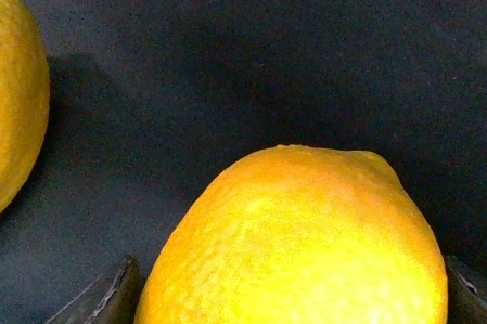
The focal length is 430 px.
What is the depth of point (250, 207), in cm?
7.8
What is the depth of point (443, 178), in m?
0.15
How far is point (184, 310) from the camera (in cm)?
7.3
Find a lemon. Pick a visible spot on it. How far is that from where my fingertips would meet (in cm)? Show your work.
Where the fingertips would meet: at (282, 272), depth: about 10.0 cm
Lemon: at (292, 289), depth: about 7.0 cm
Forward = object depth - fingertip depth = 7.0 - 10.0 = -3.0 cm
Right of the fingertips: about -0.1 cm
Down from the fingertips: about -0.4 cm
Distance = sqrt(forward^2 + right^2 + down^2) = sqrt((-3.0)^2 + (-0.1)^2 + (-0.4)^2) = 3.0 cm
